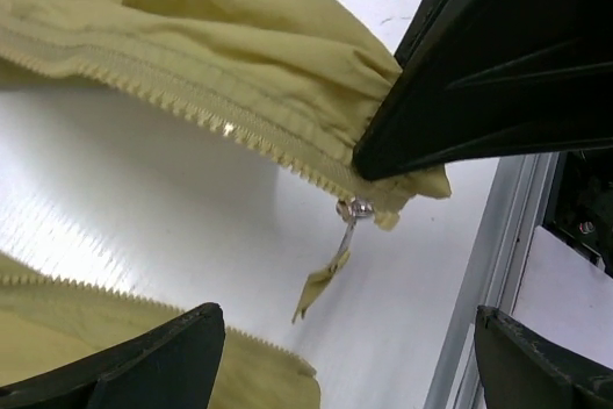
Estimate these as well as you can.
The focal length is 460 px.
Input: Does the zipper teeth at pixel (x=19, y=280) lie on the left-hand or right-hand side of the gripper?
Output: left
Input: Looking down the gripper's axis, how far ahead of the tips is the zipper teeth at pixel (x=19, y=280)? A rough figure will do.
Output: 5 cm
